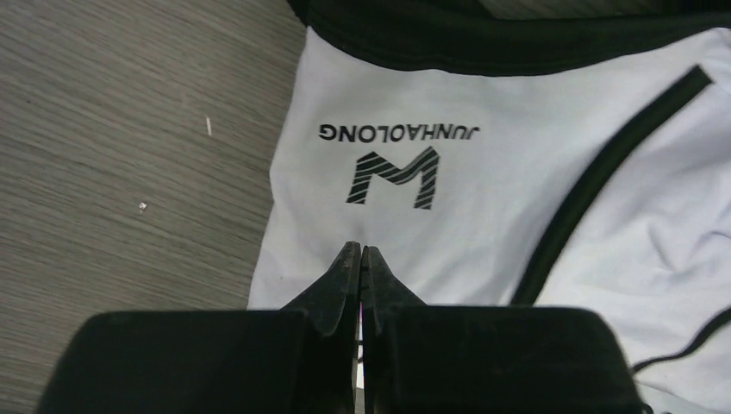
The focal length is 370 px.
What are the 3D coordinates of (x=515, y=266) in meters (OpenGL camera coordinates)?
(0.068, -0.026, -0.168)

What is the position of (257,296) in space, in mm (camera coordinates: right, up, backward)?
(-47, -38, -164)

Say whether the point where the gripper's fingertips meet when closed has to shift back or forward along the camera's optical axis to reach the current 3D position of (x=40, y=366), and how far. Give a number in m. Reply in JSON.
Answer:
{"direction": "forward", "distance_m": 0.019}

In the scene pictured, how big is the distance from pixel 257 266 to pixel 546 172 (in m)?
0.127

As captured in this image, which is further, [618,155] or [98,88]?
[618,155]

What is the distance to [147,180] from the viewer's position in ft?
0.471

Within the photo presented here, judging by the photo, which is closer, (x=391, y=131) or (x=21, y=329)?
(x=391, y=131)

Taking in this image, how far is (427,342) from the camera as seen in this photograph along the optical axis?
33 mm

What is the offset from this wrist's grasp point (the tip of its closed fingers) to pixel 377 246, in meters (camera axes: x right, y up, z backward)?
(0.008, 0.002, -0.009)

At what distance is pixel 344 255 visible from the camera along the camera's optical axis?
13.1 cm

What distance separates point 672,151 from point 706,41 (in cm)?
4.1

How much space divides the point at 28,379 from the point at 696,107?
0.312 m

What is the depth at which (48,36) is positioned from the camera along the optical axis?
124mm

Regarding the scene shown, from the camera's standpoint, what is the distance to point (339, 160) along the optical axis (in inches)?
5.64

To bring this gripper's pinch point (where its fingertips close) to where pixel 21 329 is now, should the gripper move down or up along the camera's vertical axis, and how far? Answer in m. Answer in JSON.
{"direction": "down", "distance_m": 0.034}

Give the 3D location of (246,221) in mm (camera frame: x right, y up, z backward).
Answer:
(-49, -5, -153)

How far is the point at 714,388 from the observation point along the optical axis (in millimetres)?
209

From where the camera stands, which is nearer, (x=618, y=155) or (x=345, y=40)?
(x=345, y=40)

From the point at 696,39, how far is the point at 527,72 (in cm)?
6.5

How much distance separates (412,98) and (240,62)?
63 mm

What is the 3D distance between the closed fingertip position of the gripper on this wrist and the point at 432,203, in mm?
37

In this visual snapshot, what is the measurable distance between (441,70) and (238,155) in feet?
0.274

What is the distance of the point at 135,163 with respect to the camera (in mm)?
141

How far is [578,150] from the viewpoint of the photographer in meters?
0.151

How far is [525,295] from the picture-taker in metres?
0.171
